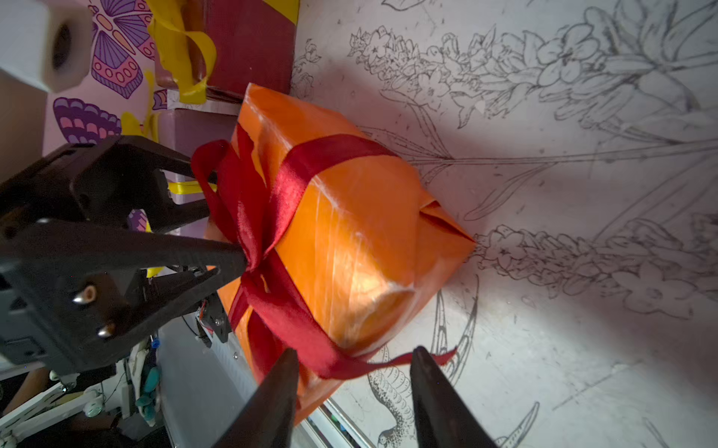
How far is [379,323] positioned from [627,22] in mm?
145

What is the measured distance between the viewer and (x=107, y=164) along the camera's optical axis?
15.3 cm

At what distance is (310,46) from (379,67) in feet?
0.26

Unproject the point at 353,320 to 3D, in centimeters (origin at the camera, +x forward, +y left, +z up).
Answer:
(9.7, 0.0, -3.6)

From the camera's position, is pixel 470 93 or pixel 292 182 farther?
pixel 470 93

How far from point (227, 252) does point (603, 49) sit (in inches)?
7.33

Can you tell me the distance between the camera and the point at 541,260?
12.1 centimetres

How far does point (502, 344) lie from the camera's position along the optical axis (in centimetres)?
13.4

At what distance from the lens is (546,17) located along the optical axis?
11.3 centimetres

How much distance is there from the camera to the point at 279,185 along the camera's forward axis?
4.69 inches

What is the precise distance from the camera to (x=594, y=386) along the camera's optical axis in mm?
112

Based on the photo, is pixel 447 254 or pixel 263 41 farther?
pixel 263 41

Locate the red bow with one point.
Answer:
[235,194]

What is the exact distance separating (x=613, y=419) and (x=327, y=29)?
27.5 centimetres

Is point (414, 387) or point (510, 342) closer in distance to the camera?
point (414, 387)

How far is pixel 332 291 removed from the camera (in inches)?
4.04

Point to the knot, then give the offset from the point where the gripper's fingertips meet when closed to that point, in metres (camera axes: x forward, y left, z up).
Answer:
(254, 263), offset (0.033, 0.051, 0.030)

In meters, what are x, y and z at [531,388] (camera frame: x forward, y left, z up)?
(0.127, -0.090, -0.080)

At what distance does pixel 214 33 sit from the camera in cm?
17.8
